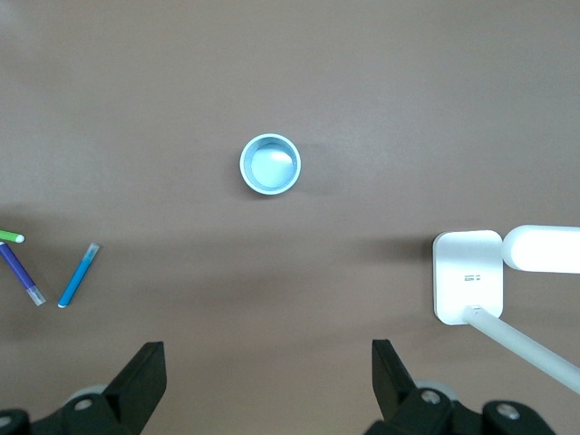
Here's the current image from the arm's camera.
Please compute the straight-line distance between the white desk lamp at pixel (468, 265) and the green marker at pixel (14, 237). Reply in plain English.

They're about 31.8 inches apart.

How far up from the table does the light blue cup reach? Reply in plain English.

It's 2.6 inches tall.

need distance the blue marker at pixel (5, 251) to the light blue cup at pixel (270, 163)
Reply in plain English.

roughly 19.8 inches

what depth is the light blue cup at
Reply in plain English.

It's roughly 23.9 inches from the lens.

